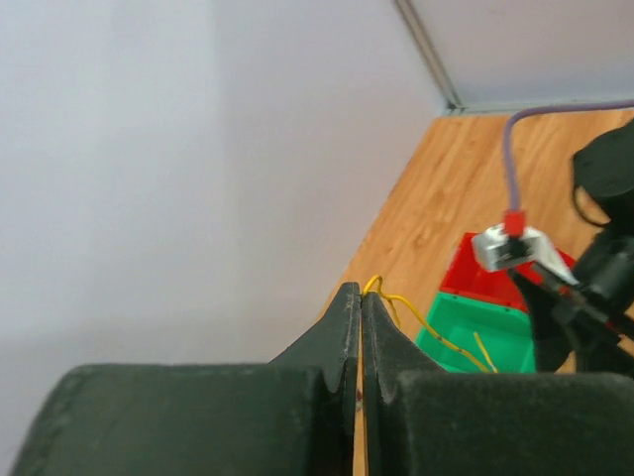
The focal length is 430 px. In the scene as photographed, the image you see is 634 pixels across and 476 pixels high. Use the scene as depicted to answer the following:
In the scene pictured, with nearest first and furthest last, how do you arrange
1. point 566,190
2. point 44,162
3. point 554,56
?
point 44,162, point 566,190, point 554,56

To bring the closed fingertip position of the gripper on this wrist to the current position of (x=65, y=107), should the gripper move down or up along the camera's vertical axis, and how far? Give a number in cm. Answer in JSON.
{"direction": "up", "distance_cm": 19.2}

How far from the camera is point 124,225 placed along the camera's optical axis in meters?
0.671

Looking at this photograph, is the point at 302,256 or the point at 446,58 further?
the point at 446,58

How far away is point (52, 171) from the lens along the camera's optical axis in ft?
1.983

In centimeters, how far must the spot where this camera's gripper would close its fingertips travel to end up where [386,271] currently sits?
75.7

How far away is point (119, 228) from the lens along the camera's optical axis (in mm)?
666

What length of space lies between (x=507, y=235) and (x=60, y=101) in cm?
58.3

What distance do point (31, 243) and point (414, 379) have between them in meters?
0.685

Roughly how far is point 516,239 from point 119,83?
1.896 ft

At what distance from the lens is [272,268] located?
84.9cm

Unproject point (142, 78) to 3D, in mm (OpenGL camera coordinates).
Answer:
(-253, 231, -652)

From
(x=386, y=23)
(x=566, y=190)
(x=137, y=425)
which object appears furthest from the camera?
(x=386, y=23)

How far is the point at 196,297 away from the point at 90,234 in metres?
0.195

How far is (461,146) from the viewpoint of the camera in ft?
3.179

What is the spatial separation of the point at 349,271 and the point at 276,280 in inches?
7.18

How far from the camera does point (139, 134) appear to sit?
662 millimetres

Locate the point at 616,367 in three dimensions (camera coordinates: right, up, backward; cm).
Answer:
(23.6, -10.2, -31.0)

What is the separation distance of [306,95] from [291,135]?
0.084 m

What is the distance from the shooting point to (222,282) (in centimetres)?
78.5

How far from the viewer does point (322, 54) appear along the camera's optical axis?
2.758 ft

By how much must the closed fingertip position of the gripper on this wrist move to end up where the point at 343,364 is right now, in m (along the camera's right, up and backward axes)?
(-0.010, -0.004, 0.067)

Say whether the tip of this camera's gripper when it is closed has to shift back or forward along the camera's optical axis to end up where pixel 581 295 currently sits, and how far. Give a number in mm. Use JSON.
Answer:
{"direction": "forward", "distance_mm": 166}

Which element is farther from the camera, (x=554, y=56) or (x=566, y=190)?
(x=554, y=56)

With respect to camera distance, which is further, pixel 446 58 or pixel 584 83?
pixel 446 58

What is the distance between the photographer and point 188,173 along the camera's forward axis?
0.717 metres

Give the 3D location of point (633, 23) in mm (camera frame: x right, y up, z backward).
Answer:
(558, 380, -695)
